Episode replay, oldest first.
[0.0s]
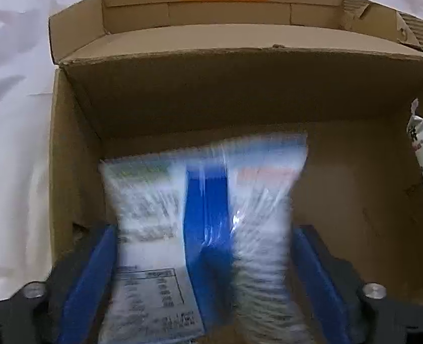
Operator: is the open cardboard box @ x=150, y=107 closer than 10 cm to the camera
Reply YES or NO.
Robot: NO
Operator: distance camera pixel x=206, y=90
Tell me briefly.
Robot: It's roughly 19.5 cm from the lens.
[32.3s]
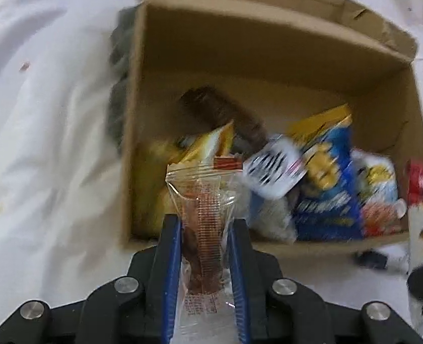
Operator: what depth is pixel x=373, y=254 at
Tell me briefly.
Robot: Looks like 30.3 cm.
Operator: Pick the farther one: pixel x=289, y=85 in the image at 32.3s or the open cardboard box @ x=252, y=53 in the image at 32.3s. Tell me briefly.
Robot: Pixel x=289, y=85 in the image at 32.3s, by depth.
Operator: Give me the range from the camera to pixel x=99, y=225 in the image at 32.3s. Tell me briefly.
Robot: That's 26.8 cm.
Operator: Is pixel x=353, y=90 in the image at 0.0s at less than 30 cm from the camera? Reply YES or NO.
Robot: YES
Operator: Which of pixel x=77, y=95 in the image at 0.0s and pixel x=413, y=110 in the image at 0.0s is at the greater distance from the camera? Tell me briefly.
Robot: Probably pixel x=413, y=110 in the image at 0.0s.
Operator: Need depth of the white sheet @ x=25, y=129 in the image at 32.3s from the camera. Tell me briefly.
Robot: I'd say 28.7 cm.
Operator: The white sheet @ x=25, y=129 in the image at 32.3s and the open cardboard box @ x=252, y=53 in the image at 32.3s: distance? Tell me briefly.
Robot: Just about 24.8 cm.
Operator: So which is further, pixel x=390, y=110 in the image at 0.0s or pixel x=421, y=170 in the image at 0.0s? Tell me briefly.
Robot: Pixel x=390, y=110 in the image at 0.0s is more distant.
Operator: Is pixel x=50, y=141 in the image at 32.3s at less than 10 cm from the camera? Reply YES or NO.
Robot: NO
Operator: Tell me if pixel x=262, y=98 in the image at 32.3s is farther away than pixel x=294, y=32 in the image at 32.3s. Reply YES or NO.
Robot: YES
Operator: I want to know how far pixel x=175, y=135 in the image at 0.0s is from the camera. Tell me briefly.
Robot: Its depth is about 25.0 cm.
